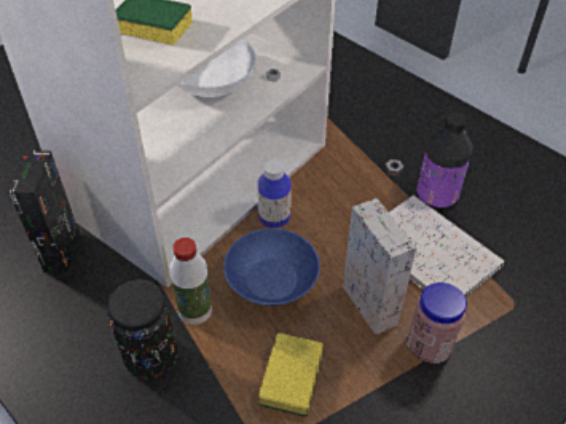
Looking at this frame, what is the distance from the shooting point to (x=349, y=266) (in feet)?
3.100

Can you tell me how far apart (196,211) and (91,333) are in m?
0.263

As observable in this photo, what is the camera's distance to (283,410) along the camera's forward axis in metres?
0.860

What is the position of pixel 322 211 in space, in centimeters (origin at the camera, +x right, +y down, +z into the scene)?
(6.5, -0.1, 109.9)

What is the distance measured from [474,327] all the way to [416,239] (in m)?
0.161

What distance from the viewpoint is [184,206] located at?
1093 mm

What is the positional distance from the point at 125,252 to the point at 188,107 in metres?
0.241

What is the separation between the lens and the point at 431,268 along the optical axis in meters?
1.003

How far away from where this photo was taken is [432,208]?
3.580 feet

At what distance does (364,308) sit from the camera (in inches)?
37.30

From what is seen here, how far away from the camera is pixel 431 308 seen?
0.840 metres

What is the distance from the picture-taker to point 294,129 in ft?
4.001

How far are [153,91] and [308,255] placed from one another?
1.188ft

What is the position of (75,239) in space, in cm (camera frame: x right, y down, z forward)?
(-32.7, 4.4, 104.7)

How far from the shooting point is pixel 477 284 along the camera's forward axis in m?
0.997

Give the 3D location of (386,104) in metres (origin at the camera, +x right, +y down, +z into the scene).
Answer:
(0.195, -0.203, 1.283)
